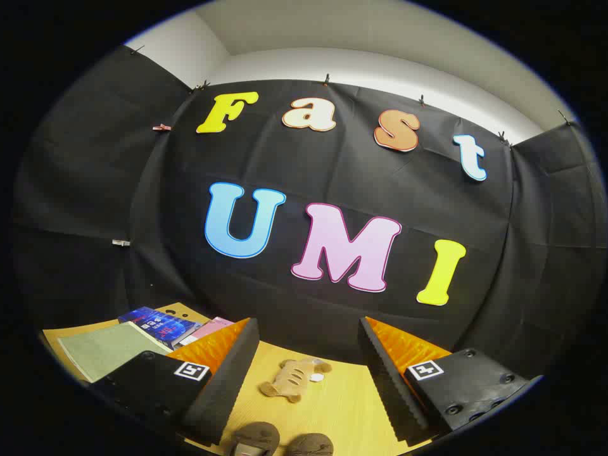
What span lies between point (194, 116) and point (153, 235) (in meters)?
0.819

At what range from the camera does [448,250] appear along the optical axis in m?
0.646

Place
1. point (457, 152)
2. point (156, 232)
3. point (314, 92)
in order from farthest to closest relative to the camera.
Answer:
point (156, 232), point (314, 92), point (457, 152)

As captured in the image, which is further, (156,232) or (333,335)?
(156,232)

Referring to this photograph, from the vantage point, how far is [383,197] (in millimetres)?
705

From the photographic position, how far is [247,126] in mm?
855

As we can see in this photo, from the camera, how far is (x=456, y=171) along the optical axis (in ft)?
2.125

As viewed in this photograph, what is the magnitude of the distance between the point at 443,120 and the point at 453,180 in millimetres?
358

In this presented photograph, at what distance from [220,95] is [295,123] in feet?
2.054

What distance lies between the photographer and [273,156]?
80.6cm

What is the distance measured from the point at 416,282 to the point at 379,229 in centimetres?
26.9

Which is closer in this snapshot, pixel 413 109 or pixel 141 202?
pixel 413 109

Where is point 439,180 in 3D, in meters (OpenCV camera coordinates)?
(0.520, -0.217, 0.665)

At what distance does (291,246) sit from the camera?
759mm

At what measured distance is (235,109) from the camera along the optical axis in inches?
35.00

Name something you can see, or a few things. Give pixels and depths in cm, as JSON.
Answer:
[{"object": "blue book", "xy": [158, 324], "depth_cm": 48.9}]

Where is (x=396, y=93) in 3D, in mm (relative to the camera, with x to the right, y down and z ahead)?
(433, -761, 728)

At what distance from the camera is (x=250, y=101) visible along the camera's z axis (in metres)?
0.878
